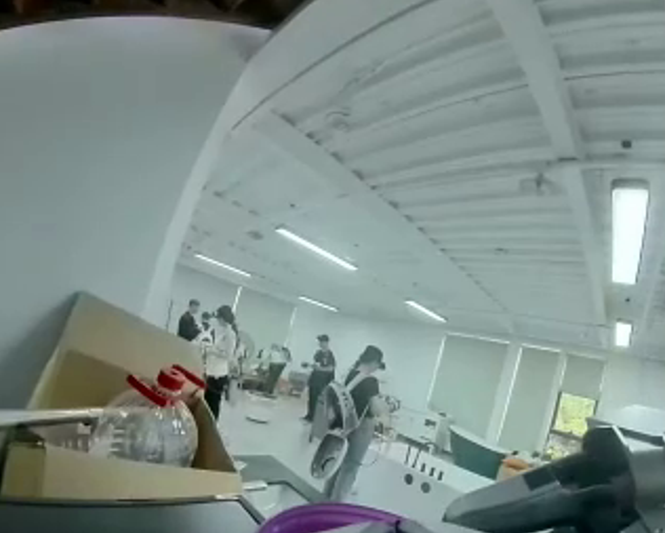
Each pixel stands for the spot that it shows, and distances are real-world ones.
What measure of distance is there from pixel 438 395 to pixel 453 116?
4231 mm

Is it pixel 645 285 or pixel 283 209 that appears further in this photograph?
pixel 283 209

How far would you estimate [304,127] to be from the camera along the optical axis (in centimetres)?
233.0

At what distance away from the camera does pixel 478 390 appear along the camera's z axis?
4.274 meters

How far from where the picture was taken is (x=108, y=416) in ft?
2.081

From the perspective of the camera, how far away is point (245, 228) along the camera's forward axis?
4.325 meters

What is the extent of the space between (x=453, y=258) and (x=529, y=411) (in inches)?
102.72

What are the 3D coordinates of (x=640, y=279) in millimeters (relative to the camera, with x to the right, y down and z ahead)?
(2848, -98, 2235)

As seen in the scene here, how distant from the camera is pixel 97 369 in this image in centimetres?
95.0

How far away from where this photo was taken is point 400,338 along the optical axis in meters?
5.314

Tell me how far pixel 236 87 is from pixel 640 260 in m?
2.477

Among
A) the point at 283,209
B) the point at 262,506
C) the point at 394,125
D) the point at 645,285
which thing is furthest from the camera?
the point at 283,209

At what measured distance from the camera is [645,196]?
1.130 meters

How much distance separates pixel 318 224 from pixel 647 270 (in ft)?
11.136

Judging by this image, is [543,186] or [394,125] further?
[394,125]

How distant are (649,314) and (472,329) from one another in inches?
99.26

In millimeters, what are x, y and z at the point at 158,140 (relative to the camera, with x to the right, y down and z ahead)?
(-702, -539, 1292)

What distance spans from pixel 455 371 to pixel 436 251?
2.273 metres

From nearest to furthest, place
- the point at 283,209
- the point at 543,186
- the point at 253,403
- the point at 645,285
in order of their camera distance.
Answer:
the point at 543,186 → the point at 645,285 → the point at 283,209 → the point at 253,403

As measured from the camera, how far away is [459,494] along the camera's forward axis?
202.4 cm

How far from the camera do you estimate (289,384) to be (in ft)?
16.196

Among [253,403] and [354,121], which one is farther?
[253,403]

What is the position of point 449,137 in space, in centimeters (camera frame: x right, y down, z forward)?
(69.1, -83.1, 195.3)
